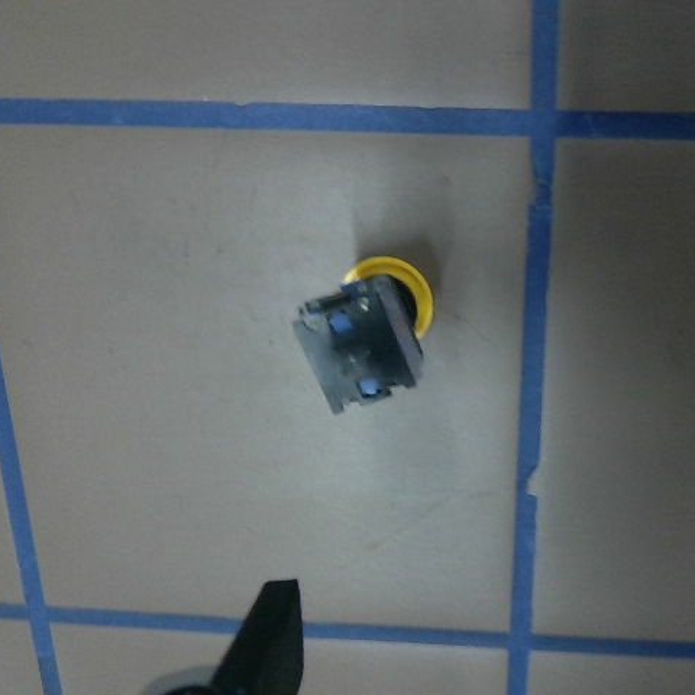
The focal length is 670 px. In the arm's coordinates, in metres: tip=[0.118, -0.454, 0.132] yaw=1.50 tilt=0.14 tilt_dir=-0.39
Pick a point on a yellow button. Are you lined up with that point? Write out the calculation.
Yellow button: at (371, 339)
Spot straight below the gripper: (491, 402)
Gap right in the picture: about -0.039 m
Gap up in the picture: about 0.046 m
Picture right, in the arm's axes = (cos(yaw), sin(yaw)) = (cos(1.50), sin(1.50)) = (0.071, 0.997)
Picture up, in the arm's axes = (-sin(yaw), cos(yaw)) = (-0.997, 0.071)
Move = gap right * picture right + gap up * picture up = -0.039 * (0.071, 0.997) + 0.046 * (-0.997, 0.071) = (-0.049, -0.036) m
Goal = tip + move = (0.118, -0.454) + (-0.049, -0.036) = (0.069, -0.490) m
Length of the move = sqrt((-0.049)^2 + (-0.036)^2) = 0.061 m
Lined up (within 0.02 m)? 0.061 >= 0.02, so no
